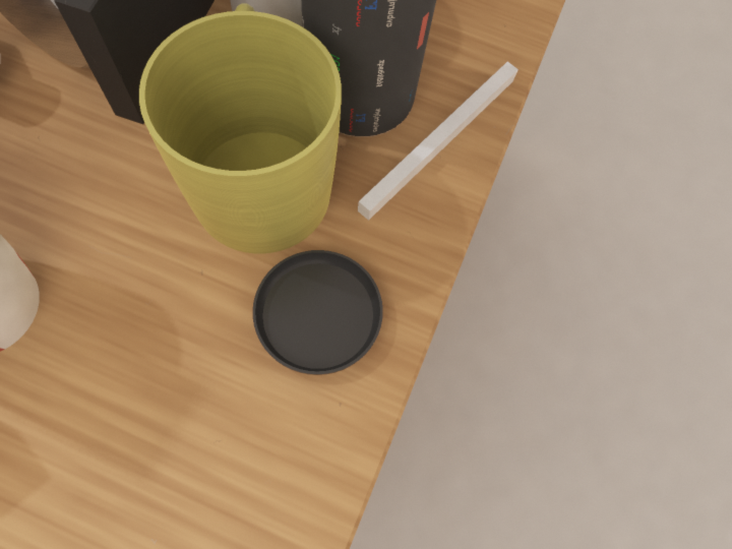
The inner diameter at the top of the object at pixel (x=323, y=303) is 6 cm.
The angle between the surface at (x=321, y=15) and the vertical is 0 deg.
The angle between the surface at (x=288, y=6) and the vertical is 0 deg.
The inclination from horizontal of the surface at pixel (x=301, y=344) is 0 deg.
